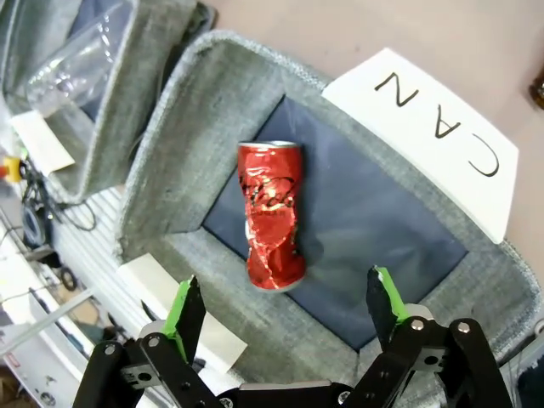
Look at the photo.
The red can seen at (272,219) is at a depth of 25cm.
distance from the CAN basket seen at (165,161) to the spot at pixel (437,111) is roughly 21cm
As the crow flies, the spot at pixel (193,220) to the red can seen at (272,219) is 11cm.
